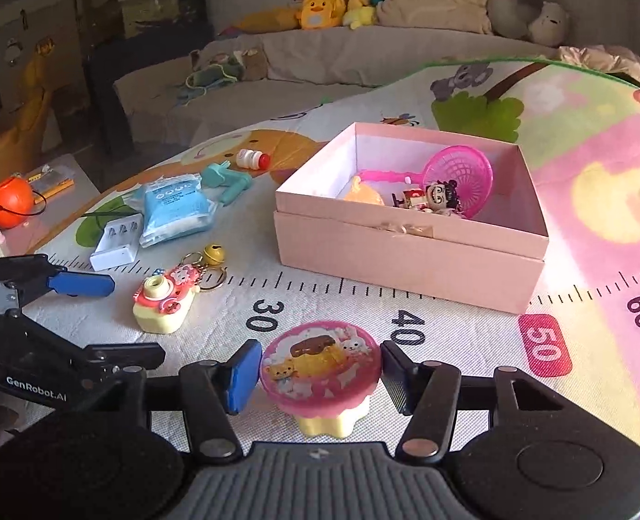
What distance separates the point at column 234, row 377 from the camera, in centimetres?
It's 10 cm away.
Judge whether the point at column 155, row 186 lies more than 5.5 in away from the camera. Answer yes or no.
yes
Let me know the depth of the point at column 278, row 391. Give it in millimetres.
It's roughly 118 mm from the lens.
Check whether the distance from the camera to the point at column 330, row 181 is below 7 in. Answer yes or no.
no
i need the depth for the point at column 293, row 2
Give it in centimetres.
Approximately 153 cm.
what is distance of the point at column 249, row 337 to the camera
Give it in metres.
It's about 0.23 m away.
